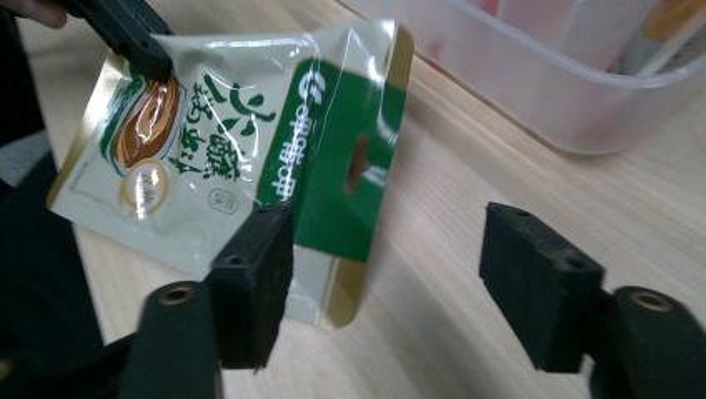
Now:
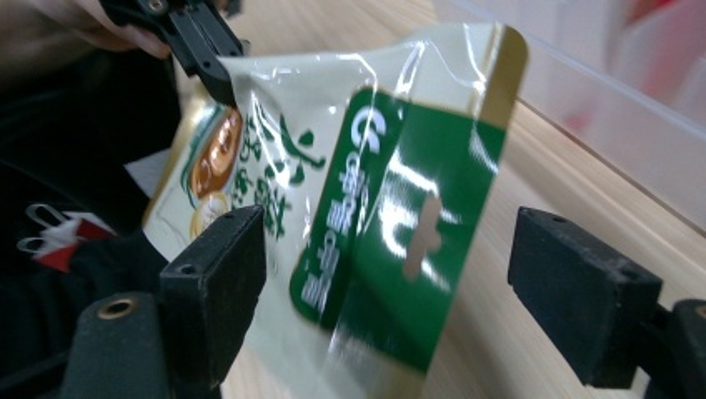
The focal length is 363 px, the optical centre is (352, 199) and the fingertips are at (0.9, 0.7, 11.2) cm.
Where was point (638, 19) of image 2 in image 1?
out of view
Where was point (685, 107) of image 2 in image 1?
[503, 15]
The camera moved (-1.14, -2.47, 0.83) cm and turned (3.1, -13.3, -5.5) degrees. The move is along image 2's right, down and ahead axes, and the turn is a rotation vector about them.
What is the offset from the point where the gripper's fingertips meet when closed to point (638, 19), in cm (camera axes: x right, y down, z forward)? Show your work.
In image 1: out of view, so can't triangulate
Depth ~ 11.7 cm
Right of the camera = (x - centre x) * depth / focal length = (638 - 352) * 11.7 / 363 = 9.2 cm
Down from the camera = (y - centre y) * depth / focal length = (19 - 199) * 11.7 / 363 = -5.8 cm
From the fingertips = (right, down, depth) - fingertips = (9.2, -5.8, 11.7) - (0.9, 0.7, 11.2) = (8.3, -6.5, 0.5) cm
Would the fingertips close on that exact spot? no
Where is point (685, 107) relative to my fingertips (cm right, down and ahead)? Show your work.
In image 1: (503, 15)
Lens distortion: small
Corrected for the turn = (503, 15) rotated by (-3.1, 13.3, 5.5) degrees = (628, 36)
Disparity in y = 36 - 107 = -71 px
Pixels from centre = 36 - 199 = -163 px
Depth = (focal length * move down - pixels from centre * move ahead) / disparity = (363 * (-2.47) - (-163) * 0.83) / (-71) = (-896.61 - (-135.29)) / (-71) = -761.32 / (-71) = 10.7 cm
Right of the camera = (x - centre x) * depth / focal length = (685 - 352) * 10.7 / 363 = 9.8 cm
Down from the camera = (y - centre y) * depth / focal length = (107 - 199) * 10.7 / 363 = -2.7 cm
From the fingertips = (right, down, depth) - fingertips = (9.8, -2.7, 10.7) - (0.9, 0.7, 11.2) = (8.9, -3.4, -0.5) cm
Would the fingertips close on that exact spot? no
